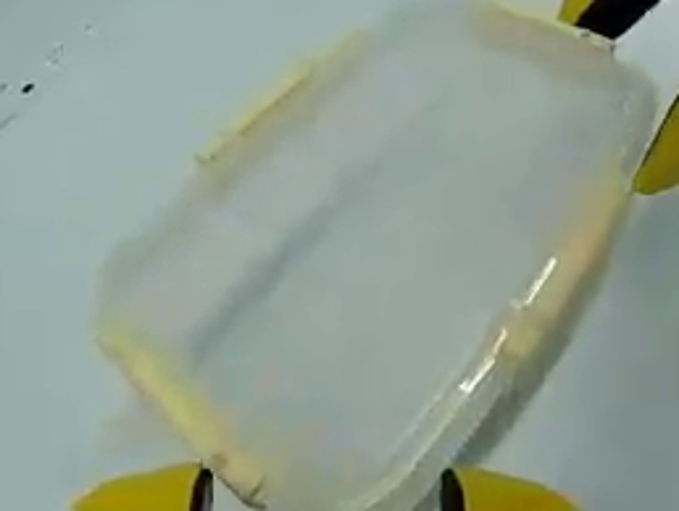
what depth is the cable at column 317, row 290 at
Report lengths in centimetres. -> I don't see a cable.
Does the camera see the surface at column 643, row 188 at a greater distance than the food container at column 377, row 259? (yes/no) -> No
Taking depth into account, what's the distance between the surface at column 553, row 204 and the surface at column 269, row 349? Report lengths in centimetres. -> Best guess: 12.8 centimetres.
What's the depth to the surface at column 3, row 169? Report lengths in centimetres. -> Depth: 30.6 centimetres.
